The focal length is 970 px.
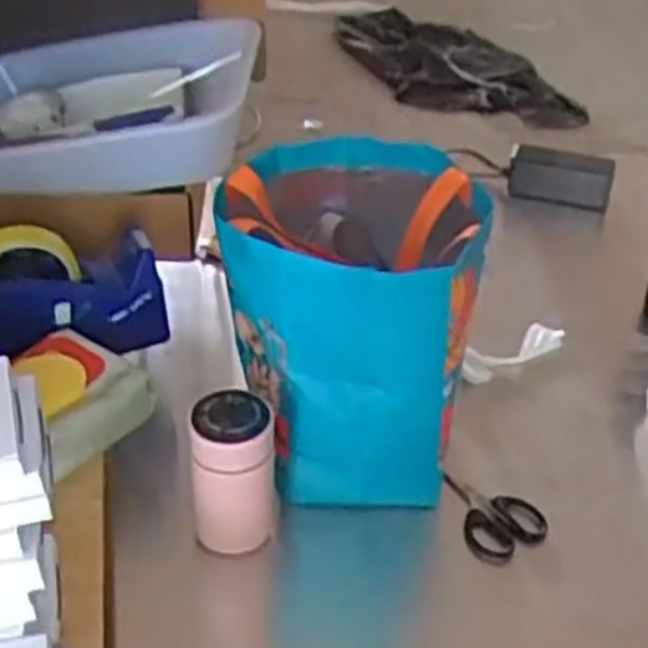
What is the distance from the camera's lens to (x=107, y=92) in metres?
1.161

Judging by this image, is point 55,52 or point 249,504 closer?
point 249,504

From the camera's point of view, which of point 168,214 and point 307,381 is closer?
point 307,381

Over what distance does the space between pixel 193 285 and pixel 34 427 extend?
0.547 metres

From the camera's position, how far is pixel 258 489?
0.759 meters

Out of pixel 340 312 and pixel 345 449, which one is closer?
pixel 340 312

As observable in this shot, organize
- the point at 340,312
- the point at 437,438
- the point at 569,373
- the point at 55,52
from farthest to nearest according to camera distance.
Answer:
the point at 55,52 → the point at 569,373 → the point at 437,438 → the point at 340,312

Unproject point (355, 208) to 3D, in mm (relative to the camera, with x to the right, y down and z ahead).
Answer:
(29, -106, 892)

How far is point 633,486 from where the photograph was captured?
0.865 meters

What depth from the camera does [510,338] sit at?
1205 millimetres

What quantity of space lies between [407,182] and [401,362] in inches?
7.99

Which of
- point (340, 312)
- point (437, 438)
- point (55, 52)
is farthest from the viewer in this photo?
point (55, 52)

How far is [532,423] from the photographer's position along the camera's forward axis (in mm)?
922

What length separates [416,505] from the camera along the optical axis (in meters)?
0.833

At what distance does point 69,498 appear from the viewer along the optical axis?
758 mm

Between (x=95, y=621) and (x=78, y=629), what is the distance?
0.039ft

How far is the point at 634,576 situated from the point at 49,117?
785 millimetres

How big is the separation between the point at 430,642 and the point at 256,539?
163 mm

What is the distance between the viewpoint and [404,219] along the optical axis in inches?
35.89

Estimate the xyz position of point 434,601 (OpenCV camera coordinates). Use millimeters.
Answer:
(86, 216, 760)

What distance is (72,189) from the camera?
1025mm

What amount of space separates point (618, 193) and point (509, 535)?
25.54 inches

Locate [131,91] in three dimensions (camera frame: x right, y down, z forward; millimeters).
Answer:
(-226, -272, 1145)
